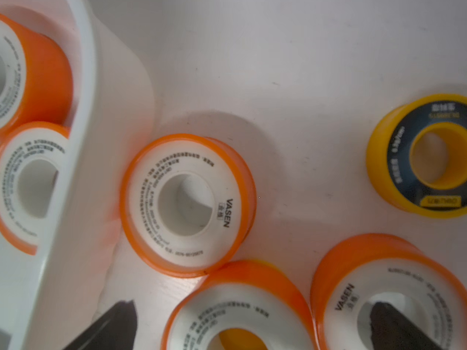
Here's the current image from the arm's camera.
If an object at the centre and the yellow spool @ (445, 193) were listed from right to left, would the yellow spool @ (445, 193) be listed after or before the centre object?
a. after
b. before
b
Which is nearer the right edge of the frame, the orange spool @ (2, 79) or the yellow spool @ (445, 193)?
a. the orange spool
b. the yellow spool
b
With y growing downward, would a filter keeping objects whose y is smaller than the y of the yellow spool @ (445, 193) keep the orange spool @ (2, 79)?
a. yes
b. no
a
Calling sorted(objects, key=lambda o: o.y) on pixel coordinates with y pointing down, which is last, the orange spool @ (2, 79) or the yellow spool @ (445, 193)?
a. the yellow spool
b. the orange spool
a
